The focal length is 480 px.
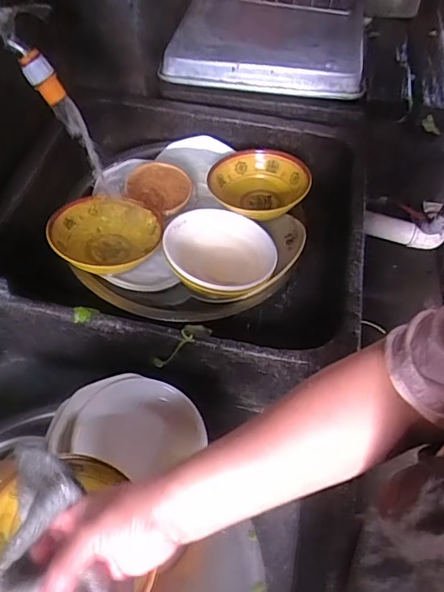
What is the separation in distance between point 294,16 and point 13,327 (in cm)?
84.6

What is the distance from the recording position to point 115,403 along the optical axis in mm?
583

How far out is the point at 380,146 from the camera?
935 millimetres

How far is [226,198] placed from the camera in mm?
844

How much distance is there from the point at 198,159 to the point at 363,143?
12.37 inches

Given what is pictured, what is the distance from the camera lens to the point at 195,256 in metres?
0.755

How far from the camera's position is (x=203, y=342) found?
0.634 metres

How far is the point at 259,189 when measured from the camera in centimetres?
87.4

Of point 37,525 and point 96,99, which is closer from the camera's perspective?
point 37,525

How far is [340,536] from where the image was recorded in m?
0.489

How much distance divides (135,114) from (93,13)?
0.180 m

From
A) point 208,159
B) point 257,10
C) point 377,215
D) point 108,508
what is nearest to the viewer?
point 108,508

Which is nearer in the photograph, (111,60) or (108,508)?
(108,508)

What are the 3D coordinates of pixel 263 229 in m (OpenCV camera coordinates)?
(0.068, -0.110, 0.804)

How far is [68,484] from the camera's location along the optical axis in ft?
1.200

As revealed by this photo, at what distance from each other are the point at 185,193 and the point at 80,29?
343mm

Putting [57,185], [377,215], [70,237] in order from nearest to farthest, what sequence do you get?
1. [70,237]
2. [57,185]
3. [377,215]

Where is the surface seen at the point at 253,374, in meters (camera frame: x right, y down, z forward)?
(0.043, 0.108, 0.663)

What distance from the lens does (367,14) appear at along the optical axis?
105.7 cm

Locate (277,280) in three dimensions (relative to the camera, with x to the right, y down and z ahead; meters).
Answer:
(0.081, -0.023, 0.718)

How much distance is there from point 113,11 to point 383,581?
35.01 inches

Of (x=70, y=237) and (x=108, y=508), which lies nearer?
(x=108, y=508)

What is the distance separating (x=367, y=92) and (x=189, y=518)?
2.656ft
